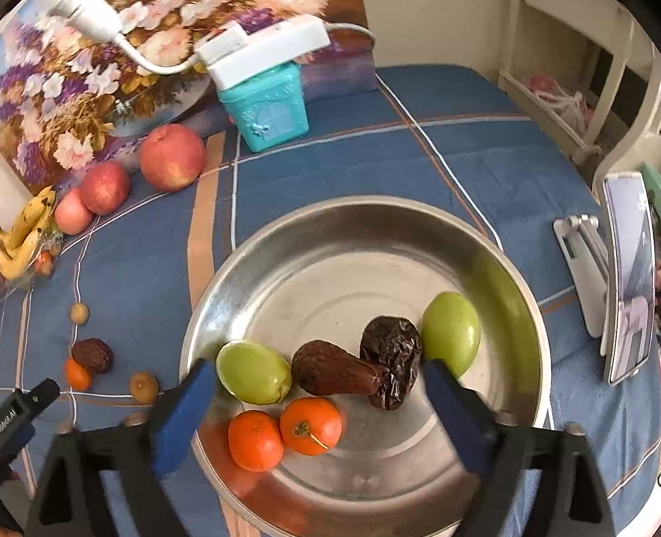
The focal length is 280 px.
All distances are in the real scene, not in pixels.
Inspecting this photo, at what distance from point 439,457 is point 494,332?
0.295 ft

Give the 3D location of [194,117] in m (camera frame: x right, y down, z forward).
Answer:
(-0.171, -0.199, 0.287)

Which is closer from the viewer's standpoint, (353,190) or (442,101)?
(353,190)

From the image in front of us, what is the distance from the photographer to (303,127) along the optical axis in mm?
271

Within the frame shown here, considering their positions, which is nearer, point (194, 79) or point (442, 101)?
point (194, 79)

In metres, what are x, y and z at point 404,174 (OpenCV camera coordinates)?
(0.067, -0.085, 0.233)

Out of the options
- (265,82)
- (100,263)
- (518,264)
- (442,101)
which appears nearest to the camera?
(518,264)

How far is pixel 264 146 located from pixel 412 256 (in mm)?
195

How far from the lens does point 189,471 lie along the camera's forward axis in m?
0.146

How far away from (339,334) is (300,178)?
0.472 ft

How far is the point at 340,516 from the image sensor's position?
4.69 inches

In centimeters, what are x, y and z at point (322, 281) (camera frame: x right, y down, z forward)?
(-0.6, 1.0, 19.8)

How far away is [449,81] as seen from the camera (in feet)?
1.023

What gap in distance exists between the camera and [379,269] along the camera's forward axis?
0.196 metres

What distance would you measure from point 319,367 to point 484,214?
0.179 m

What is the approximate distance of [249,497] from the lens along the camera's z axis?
0.118 m

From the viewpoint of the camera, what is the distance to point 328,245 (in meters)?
0.201

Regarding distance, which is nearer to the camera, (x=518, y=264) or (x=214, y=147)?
(x=518, y=264)

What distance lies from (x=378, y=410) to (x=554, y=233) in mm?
214

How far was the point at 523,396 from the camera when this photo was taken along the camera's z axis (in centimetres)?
12.6

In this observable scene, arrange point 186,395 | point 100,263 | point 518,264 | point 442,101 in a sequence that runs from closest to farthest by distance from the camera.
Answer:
point 186,395 → point 518,264 → point 100,263 → point 442,101

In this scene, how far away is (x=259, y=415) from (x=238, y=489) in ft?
0.172

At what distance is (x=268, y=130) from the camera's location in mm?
256
